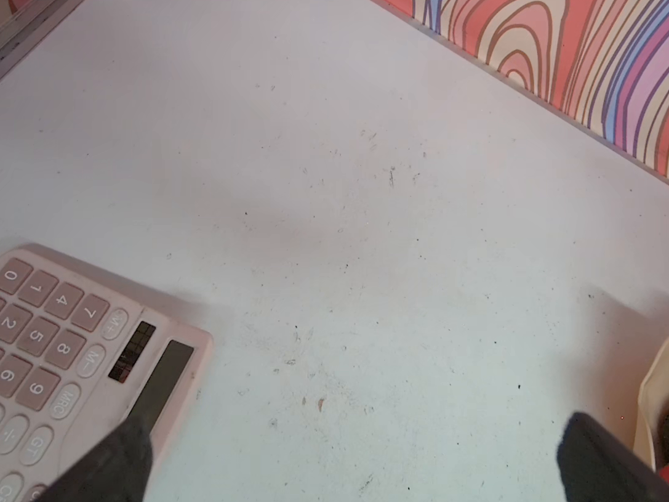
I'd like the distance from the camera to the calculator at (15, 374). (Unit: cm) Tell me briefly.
24.6 centimetres or so.
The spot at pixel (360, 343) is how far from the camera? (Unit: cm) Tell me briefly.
33.9 centimetres from the camera.
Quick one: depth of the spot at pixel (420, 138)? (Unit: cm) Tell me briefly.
43.1 centimetres or so.
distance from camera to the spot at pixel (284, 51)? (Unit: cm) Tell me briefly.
Depth: 40.8 centimetres.
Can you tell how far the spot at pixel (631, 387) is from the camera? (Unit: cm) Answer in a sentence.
I'd estimate 41.8 centimetres.
